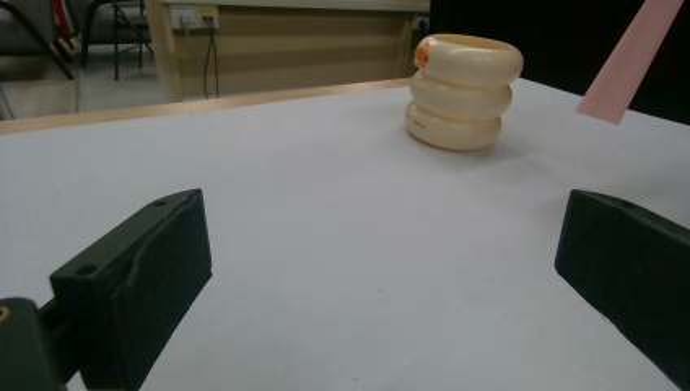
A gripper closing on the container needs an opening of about 9.5 centimeters.
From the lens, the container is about 32.8 centimeters away.
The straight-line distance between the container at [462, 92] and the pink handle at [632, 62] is 12.3 centimeters.
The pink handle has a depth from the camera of 24.7 centimeters.
